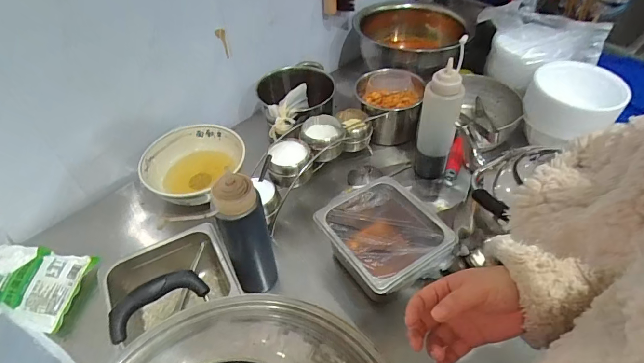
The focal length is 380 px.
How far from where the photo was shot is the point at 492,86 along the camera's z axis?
880 mm

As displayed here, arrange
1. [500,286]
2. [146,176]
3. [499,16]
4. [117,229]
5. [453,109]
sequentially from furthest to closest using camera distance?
[117,229] → [499,16] → [146,176] → [453,109] → [500,286]

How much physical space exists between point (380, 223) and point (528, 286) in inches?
11.13

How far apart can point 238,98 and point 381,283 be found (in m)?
0.713

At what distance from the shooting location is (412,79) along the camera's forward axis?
2.922ft

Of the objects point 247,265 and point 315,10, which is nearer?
point 247,265

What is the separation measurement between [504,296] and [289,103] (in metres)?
0.581

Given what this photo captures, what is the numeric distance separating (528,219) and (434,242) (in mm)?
346

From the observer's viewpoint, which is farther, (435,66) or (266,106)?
(435,66)

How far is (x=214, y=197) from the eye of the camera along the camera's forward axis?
478 millimetres

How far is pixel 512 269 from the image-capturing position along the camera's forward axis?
339 millimetres

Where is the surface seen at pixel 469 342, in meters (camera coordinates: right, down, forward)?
(0.146, 0.159, 0.372)

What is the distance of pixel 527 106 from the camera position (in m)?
0.761

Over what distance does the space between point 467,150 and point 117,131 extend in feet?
2.993

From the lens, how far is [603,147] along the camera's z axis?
0.221 meters

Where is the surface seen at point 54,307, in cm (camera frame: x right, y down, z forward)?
(-43.3, 20.3, 60.8)

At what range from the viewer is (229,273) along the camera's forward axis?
55.3cm

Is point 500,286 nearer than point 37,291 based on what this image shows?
Yes

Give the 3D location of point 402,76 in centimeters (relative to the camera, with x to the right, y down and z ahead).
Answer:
(18.9, -24.6, 88.8)

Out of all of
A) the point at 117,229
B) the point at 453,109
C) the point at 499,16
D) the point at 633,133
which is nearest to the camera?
the point at 633,133

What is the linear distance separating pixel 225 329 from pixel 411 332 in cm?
17.6

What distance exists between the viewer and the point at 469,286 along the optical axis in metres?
0.345

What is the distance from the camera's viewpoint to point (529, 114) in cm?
75.5
